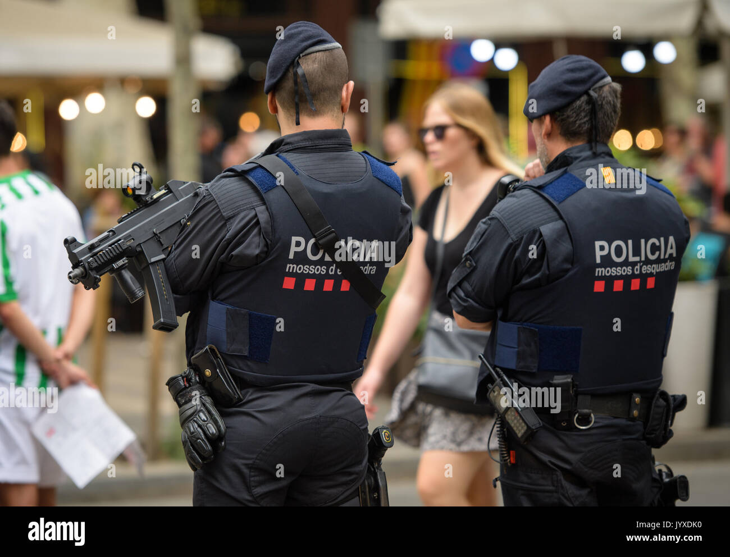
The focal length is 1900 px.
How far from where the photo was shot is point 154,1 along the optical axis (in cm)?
3266

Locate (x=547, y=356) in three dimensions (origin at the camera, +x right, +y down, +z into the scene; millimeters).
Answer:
(560, 239, 5855)

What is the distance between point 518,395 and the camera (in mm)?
5941

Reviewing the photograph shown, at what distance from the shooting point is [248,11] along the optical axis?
3244 cm

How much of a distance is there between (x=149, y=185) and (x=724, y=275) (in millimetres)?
10029

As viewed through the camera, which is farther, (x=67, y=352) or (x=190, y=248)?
(x=67, y=352)

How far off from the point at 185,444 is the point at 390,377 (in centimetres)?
1077

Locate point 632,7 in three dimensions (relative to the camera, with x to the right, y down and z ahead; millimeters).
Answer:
(2255, -2288, 16047)

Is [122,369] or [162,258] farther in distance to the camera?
[122,369]

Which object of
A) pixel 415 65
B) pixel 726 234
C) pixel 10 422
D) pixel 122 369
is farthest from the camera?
pixel 415 65

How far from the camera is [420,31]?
651 inches

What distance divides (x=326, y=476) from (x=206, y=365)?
49cm

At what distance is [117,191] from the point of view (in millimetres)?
22391

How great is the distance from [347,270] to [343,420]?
1.44 feet

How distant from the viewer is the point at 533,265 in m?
5.79

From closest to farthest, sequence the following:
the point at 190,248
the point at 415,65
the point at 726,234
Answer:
1. the point at 190,248
2. the point at 726,234
3. the point at 415,65

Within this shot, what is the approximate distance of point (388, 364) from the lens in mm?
8508

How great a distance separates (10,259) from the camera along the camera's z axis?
7.86 metres

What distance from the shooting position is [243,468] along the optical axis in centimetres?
532

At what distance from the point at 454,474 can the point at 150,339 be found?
16.4 feet

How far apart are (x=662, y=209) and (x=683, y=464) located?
771 cm

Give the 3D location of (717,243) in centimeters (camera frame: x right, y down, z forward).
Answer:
(282, -28, 1524)

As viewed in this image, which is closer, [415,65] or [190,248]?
[190,248]
